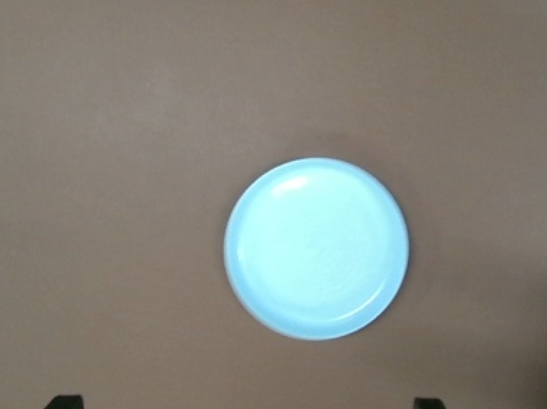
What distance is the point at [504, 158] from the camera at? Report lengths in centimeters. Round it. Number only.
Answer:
56
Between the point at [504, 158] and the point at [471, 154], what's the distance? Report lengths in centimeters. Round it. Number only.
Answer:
3
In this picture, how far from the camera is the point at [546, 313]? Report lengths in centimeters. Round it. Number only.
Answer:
55
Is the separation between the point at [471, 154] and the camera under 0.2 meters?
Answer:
No
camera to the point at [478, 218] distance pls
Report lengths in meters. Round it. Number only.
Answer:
0.56
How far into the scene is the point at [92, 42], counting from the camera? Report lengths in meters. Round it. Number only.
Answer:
0.62
